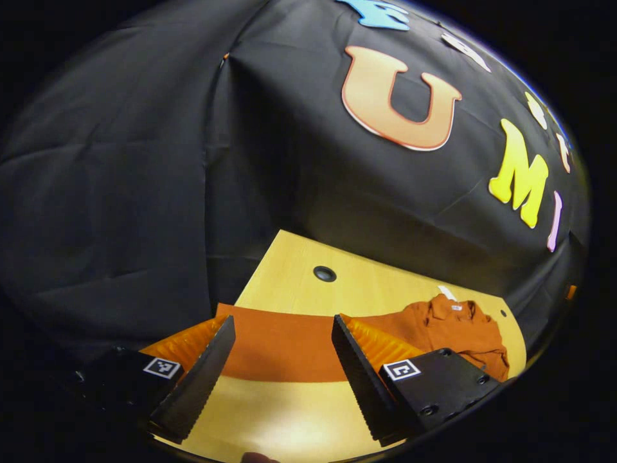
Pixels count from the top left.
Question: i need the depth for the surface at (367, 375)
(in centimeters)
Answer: 7.0

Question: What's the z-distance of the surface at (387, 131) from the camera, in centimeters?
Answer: 34.2

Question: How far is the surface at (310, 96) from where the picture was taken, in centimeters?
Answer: 31.5

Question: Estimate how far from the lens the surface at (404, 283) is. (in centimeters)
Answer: 47.4

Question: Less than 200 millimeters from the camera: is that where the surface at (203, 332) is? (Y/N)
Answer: Y

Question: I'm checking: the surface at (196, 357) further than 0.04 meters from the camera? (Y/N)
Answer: Y

